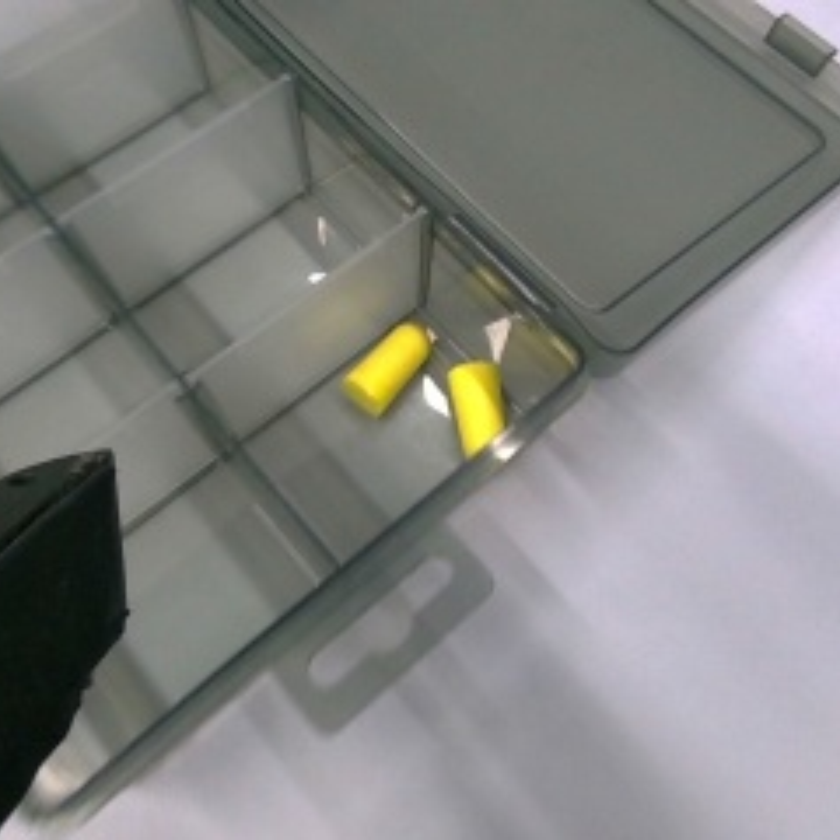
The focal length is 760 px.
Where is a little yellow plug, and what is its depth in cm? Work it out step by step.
Position in the image: (379, 376)
Opposite edges: (357, 401), (424, 334)
Apparent span = sqrt((424 - 357)^2 + (401 - 334)^2) = 95 px
Physical span: about 2.4 cm
Distance = focal length * physical span / apparent span = 760 * 2.4 / 95 = 19.2 cm
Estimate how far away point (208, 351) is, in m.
0.20
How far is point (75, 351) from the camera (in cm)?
19.4
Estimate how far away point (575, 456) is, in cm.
18.8
